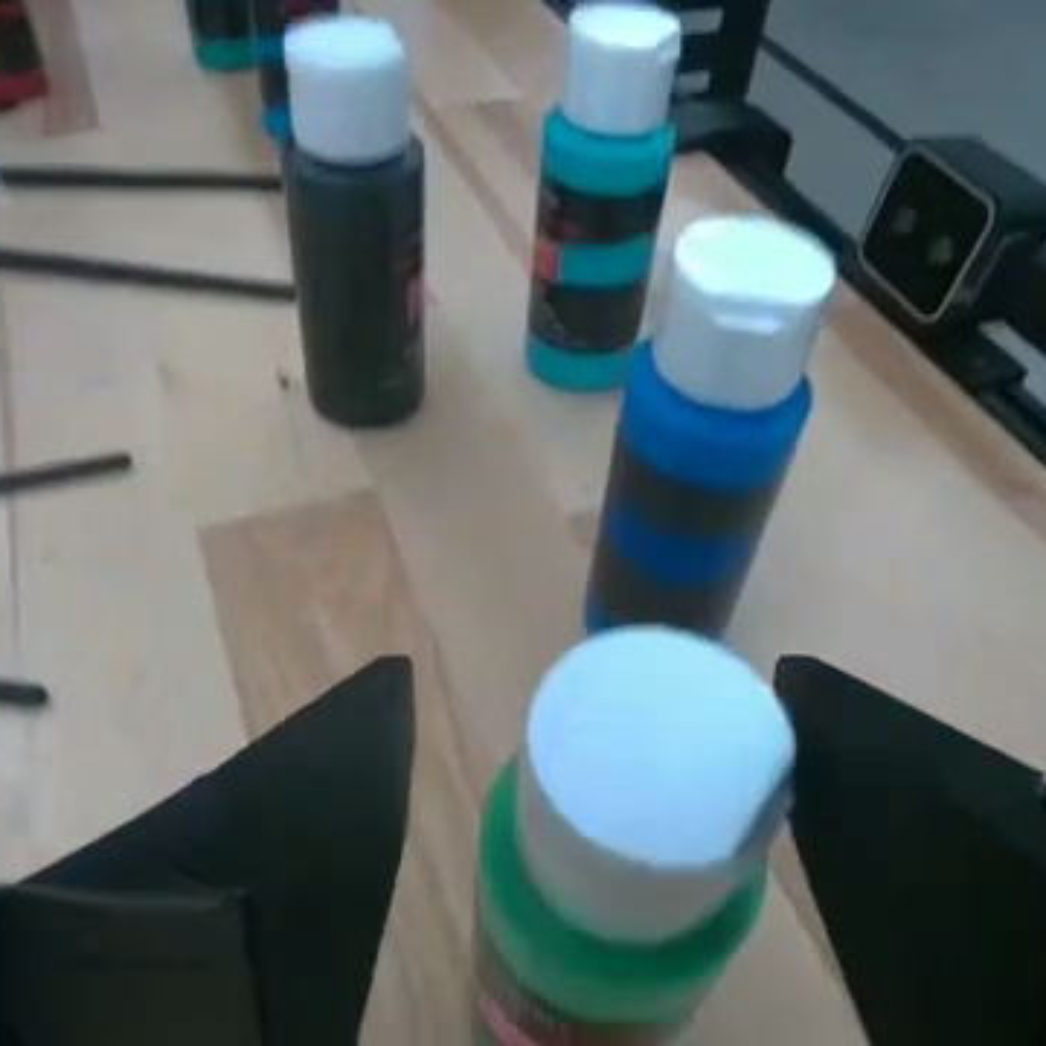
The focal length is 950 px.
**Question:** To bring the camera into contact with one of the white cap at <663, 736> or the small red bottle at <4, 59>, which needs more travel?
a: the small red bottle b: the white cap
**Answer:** a

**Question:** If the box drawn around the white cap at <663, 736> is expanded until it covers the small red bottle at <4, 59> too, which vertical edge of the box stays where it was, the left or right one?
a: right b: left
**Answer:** a

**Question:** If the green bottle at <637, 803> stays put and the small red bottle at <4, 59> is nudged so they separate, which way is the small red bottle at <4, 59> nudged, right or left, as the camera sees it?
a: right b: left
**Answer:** b

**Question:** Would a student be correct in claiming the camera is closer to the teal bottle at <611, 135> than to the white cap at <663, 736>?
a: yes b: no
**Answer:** b

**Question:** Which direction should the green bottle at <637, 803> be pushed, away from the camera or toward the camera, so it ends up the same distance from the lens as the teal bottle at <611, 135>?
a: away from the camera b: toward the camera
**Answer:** a

